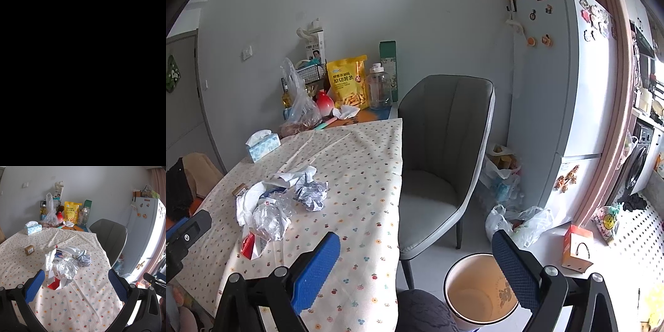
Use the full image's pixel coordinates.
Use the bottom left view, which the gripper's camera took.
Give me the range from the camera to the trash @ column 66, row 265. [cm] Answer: Around 27.0 cm.
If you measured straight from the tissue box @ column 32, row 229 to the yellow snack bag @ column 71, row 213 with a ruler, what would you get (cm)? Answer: ~50.9 cm
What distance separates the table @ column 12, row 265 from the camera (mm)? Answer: Its depth is about 225 mm.
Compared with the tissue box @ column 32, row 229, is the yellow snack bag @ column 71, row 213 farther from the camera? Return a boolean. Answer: True
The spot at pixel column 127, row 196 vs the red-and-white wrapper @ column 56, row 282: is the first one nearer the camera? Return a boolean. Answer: False
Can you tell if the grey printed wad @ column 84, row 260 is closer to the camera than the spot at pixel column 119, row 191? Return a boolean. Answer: True
